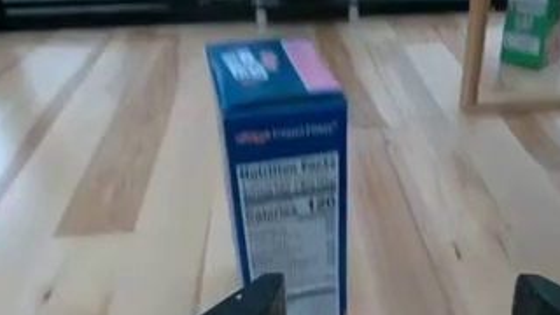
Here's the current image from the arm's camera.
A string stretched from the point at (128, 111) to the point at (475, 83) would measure 0.28 meters.
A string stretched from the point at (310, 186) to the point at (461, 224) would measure 0.15 meters.
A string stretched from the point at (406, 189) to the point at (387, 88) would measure 0.16 meters.
